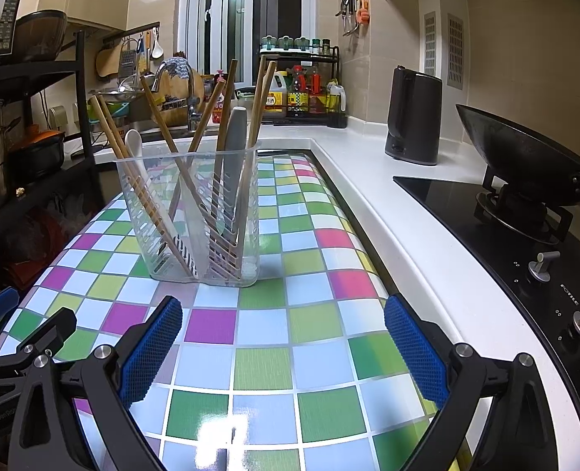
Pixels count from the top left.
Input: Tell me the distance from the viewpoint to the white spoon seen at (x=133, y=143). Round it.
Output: 0.23 meters
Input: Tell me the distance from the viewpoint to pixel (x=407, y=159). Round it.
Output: 0.60 meters
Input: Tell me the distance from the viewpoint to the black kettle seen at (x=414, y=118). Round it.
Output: 0.54 meters
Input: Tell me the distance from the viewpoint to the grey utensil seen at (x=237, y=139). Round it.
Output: 0.20 meters
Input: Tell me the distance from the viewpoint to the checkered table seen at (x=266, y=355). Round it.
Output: 0.21 meters
